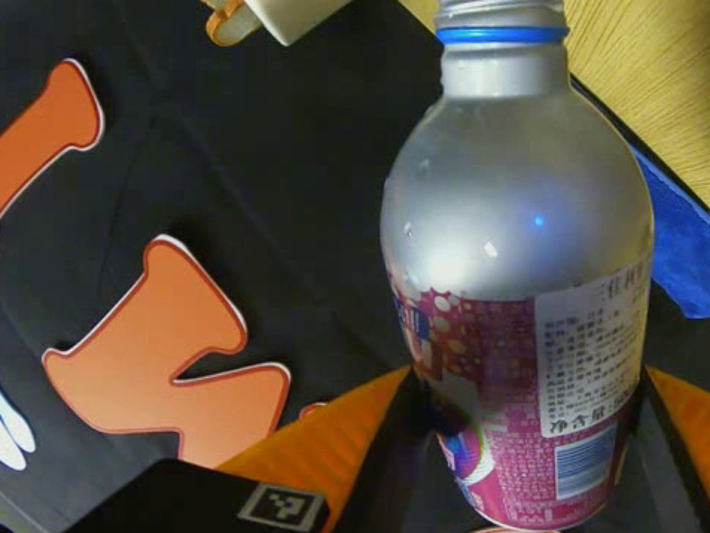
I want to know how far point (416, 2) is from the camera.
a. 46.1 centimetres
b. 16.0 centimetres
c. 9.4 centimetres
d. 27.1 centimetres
a. 46.1 centimetres
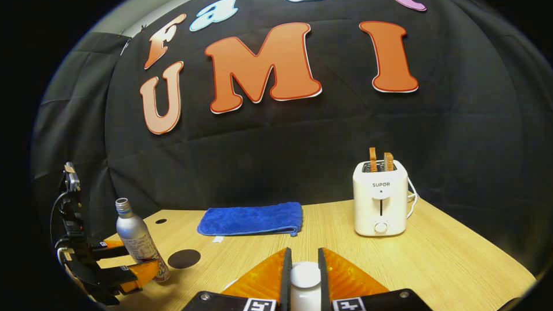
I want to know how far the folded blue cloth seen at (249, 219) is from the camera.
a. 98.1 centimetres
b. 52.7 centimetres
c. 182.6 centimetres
b. 52.7 centimetres
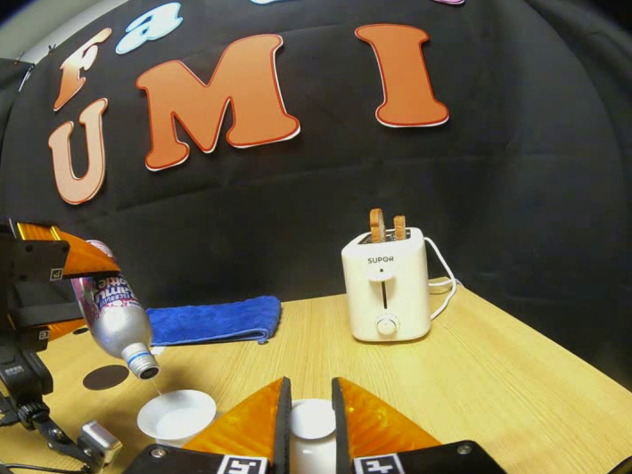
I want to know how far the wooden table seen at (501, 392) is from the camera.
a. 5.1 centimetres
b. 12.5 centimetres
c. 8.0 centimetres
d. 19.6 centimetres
d. 19.6 centimetres
